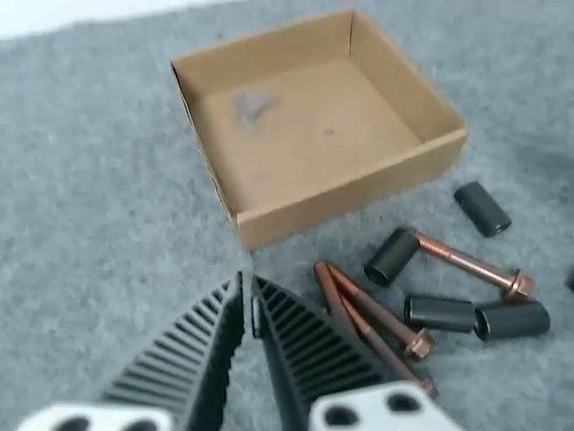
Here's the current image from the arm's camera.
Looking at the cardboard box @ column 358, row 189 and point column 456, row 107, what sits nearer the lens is the cardboard box @ column 358, row 189.
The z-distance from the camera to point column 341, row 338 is 9.5 cm.
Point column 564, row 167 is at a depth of 24.9 cm.
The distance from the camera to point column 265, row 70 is 30.4 cm.
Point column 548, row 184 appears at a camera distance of 24.5 cm.
